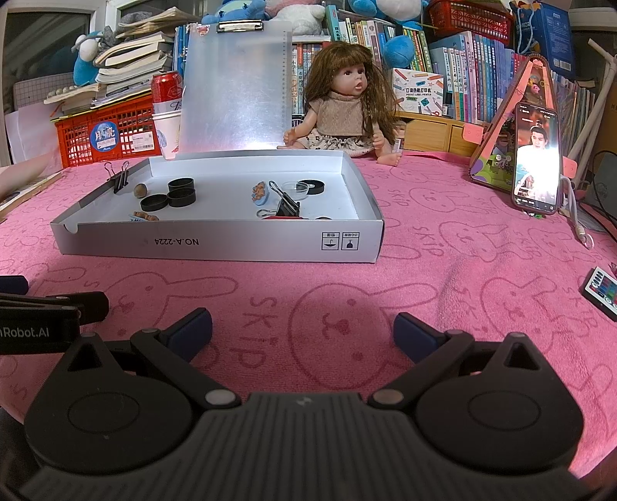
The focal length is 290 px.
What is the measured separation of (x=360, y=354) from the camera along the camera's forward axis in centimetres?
14.5

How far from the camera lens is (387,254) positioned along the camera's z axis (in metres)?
0.230

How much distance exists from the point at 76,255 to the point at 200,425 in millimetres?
262

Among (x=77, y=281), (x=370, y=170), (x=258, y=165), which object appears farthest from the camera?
(x=370, y=170)

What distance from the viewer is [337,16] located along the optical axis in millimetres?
494

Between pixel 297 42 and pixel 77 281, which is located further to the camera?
pixel 297 42

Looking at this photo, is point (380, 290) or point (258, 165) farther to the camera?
point (258, 165)

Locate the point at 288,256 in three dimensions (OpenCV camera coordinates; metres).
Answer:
(-0.013, 0.008, 0.212)

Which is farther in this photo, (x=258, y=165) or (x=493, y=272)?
(x=258, y=165)

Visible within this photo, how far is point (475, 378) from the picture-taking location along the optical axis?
57 mm

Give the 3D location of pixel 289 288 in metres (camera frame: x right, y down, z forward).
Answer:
(-0.011, 0.028, 0.191)

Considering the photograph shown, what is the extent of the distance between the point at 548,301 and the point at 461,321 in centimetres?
9.9

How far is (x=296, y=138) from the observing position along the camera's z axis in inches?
20.23

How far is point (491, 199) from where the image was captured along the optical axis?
0.364 meters

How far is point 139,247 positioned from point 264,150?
248 millimetres

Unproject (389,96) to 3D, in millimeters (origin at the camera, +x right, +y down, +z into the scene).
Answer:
(160, -286, 481)

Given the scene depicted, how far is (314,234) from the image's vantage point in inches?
7.92

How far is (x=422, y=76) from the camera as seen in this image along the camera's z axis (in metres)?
0.506

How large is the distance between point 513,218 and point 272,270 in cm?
32.5

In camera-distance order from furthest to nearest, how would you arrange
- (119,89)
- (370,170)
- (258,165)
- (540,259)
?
(119,89) > (370,170) > (258,165) > (540,259)

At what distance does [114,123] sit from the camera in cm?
54.6

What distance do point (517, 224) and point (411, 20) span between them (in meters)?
0.577

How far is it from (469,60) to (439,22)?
141 mm
